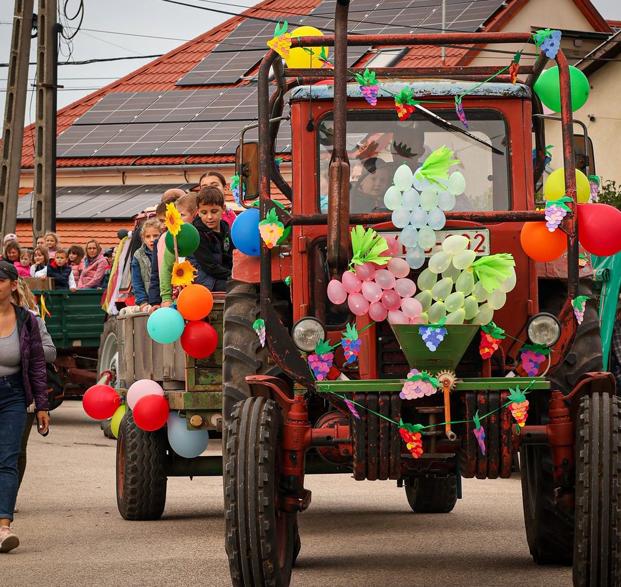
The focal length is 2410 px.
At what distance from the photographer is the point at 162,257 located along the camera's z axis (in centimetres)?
1903

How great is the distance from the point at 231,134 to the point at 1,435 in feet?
124

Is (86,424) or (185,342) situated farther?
(86,424)

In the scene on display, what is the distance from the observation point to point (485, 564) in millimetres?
15174

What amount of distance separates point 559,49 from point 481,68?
28.3 inches

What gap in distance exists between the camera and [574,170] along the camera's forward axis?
13035 mm

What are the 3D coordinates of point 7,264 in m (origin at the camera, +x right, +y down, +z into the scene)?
(-2.21, -0.21, 17.63)

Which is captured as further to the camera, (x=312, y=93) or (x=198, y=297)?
(x=198, y=297)

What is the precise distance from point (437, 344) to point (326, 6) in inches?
2019

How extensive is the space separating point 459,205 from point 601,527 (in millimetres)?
2379

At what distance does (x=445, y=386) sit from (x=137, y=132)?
47.7 metres

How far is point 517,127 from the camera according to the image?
46.0 ft

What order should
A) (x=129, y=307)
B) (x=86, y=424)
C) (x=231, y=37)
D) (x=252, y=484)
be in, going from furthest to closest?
1. (x=231, y=37)
2. (x=86, y=424)
3. (x=129, y=307)
4. (x=252, y=484)

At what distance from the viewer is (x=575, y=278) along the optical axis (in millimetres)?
12891

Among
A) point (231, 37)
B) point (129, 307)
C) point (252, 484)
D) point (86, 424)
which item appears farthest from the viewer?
point (231, 37)

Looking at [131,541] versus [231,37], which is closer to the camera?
[131,541]

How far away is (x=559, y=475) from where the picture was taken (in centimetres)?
1287

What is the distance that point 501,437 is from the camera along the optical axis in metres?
12.3

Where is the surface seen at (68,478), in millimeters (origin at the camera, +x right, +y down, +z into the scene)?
(-2525, 1929, 25144)

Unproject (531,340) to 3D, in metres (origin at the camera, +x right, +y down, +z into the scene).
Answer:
(1.17, 0.25, 12.81)

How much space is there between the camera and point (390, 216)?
43.1 feet

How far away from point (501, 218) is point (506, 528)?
5.65m

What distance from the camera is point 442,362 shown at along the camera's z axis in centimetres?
1232
